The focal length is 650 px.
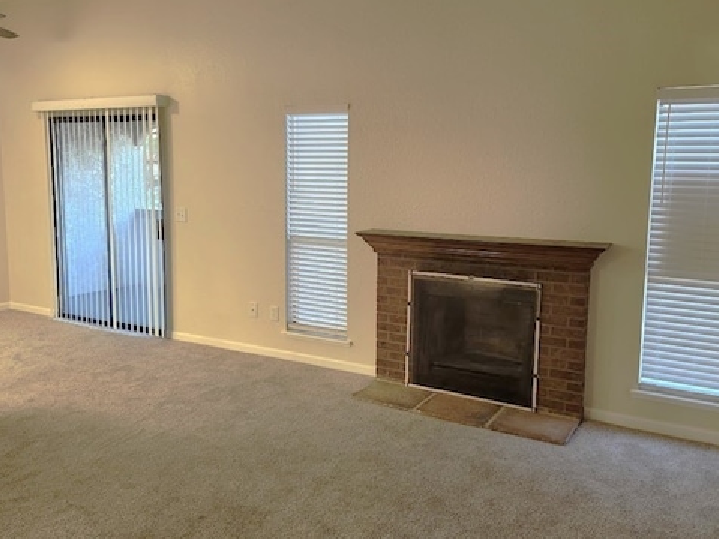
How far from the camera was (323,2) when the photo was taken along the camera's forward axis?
4.45 m

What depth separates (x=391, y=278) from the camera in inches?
173

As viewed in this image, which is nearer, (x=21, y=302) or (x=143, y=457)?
(x=143, y=457)

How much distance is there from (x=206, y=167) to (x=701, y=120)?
3464 mm

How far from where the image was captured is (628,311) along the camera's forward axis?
3.73 meters

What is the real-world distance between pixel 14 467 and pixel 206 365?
5.74ft

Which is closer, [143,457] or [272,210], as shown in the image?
[143,457]

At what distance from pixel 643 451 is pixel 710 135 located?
1.69 m

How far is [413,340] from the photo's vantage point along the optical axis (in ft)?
14.4

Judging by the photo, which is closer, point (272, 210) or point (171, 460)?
point (171, 460)

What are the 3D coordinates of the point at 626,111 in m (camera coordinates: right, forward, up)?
(1.47, 3.60, 0.87)

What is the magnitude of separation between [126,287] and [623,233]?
13.4ft

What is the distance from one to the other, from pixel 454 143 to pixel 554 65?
29.3 inches

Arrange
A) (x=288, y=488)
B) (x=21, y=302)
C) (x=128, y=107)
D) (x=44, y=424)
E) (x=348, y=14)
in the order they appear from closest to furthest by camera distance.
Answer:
(x=288, y=488)
(x=44, y=424)
(x=348, y=14)
(x=128, y=107)
(x=21, y=302)

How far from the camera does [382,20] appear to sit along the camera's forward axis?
4251 millimetres

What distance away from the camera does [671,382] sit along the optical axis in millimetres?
3684

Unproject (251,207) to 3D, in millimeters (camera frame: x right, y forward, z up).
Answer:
(-831, 4979, 474)

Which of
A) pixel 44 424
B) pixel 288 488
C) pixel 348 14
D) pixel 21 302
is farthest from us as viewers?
pixel 21 302

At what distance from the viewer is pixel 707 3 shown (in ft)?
11.0

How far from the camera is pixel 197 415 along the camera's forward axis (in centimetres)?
387

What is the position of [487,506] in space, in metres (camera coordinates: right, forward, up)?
(0.56, 2.87, -1.04)

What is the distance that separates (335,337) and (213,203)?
1469mm

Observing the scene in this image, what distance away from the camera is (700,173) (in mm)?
3464
